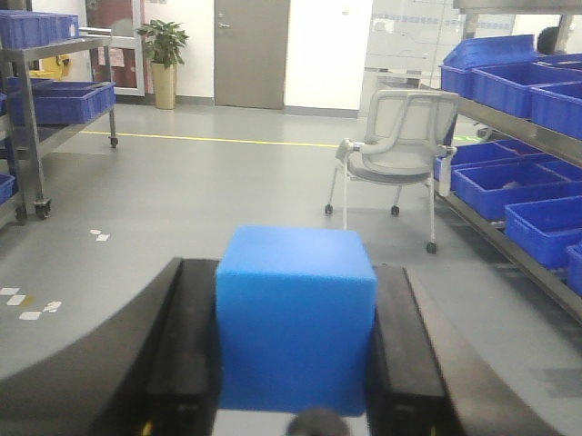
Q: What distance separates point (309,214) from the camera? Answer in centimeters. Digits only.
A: 266.9
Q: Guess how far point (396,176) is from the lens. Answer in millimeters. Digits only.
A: 2245
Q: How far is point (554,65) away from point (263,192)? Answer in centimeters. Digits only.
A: 176.1
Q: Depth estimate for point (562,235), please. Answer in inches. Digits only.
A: 69.6
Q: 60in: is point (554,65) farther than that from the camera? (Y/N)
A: Y
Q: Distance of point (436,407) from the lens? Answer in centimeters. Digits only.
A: 7.2
